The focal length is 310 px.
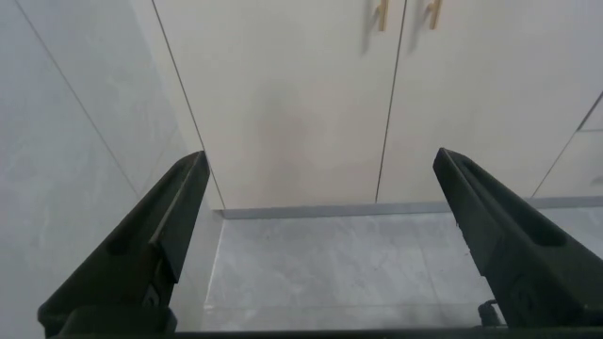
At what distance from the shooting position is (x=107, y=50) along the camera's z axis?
1.250 ft

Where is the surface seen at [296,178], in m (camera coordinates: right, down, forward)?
(-0.010, 0.011, 0.696)

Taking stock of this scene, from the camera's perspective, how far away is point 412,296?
739 millimetres

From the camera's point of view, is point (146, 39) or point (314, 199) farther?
point (314, 199)

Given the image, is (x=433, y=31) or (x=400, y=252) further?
(x=400, y=252)

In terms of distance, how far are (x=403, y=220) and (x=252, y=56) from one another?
636 millimetres

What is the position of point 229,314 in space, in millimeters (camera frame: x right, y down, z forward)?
(-170, 336, 731)

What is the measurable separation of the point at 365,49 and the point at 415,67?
0.096 m

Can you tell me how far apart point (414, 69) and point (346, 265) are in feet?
1.671

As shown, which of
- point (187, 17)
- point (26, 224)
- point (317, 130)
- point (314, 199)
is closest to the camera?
point (26, 224)

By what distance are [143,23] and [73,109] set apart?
203mm

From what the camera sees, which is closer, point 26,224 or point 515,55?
point 26,224

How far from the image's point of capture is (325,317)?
715 mm

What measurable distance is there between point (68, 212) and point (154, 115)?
8.34 inches

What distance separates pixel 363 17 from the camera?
0.467 metres

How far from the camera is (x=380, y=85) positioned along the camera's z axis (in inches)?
21.40

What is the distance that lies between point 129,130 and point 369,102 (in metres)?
0.399

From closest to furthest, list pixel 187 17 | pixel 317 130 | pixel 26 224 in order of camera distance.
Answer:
pixel 26 224 < pixel 187 17 < pixel 317 130

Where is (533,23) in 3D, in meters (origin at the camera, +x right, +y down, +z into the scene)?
(0.367, -0.237, 0.478)

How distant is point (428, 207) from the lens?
0.877 meters

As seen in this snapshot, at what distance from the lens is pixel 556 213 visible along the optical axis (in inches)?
34.20

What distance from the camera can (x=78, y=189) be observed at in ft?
1.116

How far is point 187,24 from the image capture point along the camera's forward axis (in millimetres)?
472
